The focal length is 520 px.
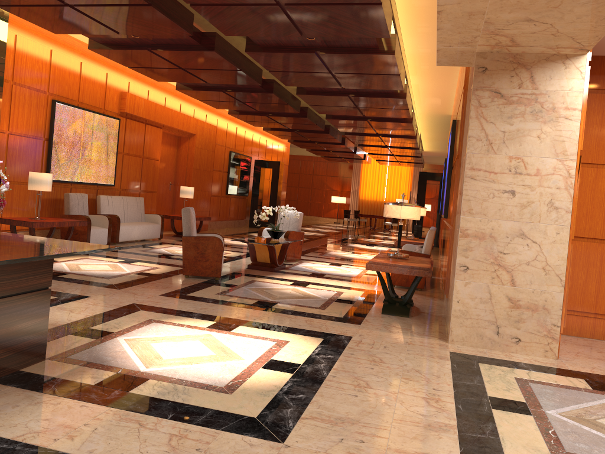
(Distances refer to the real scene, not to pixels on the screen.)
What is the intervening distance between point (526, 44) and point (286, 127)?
37.3 ft

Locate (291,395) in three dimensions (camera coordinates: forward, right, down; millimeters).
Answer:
(3284, -69, 1186)

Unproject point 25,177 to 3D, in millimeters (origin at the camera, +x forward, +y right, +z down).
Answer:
(8830, -4669, -489)

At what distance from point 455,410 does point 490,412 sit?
22 centimetres

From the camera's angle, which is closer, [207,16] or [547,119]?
[547,119]

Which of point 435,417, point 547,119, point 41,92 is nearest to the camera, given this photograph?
point 435,417

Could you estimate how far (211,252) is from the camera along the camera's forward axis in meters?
7.20

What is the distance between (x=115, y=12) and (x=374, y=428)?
5.64m

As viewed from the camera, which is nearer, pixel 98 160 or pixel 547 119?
pixel 547 119

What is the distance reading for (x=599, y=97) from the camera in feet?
18.5

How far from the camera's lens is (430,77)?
459 inches

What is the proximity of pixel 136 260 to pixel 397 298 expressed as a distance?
433cm

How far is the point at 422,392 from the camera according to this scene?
355 cm

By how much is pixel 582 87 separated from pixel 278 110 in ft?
27.9

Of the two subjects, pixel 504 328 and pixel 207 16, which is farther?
pixel 207 16

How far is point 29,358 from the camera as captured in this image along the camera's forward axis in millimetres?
3367

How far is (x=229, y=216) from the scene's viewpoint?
1778cm

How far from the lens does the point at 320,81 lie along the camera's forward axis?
9061 mm

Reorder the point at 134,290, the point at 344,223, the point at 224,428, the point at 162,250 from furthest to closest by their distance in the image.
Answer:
the point at 344,223, the point at 162,250, the point at 134,290, the point at 224,428

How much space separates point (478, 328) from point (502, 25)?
266 centimetres

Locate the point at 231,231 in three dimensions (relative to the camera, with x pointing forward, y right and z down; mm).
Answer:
(16519, -2228, 801)

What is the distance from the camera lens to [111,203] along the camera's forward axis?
10.7 meters

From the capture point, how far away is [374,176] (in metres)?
29.5
